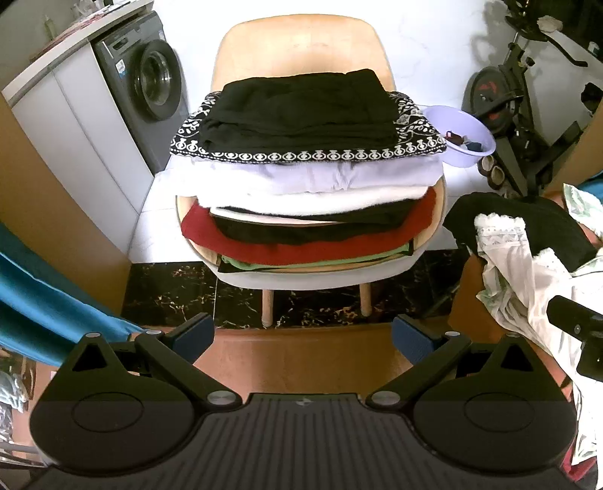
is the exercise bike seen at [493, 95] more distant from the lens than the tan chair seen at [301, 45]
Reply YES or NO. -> YES
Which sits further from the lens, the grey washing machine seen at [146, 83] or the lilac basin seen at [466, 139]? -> Farther: the lilac basin
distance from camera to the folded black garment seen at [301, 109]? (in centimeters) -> It's 38.5 centimeters away.
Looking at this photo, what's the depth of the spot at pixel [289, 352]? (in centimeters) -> I'd say 83.9 centimeters.
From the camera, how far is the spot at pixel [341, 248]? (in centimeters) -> 50.0 centimeters, roughly.
